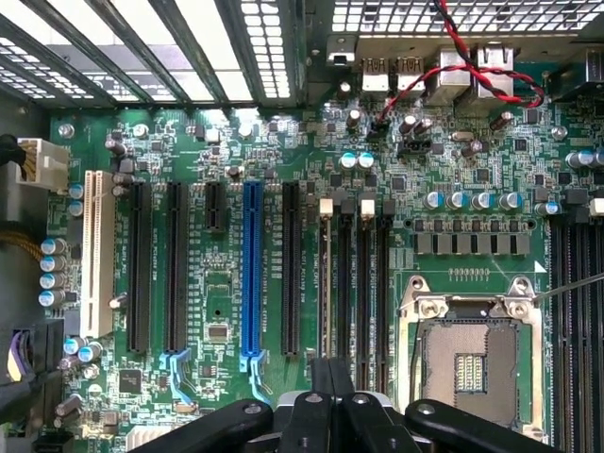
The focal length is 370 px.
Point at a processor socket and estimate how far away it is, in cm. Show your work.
Position in the image: (466, 363)
Edges: (396, 357), (541, 357)
Apparent span = 541 - 396 = 145 px
Real span ~ 7.7 cm
Distance = focal length * real span / apparent span = 370 * 7.7 / 145 = 19.6 cm
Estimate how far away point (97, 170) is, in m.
0.204
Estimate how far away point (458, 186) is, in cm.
20.1
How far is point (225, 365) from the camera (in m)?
0.199
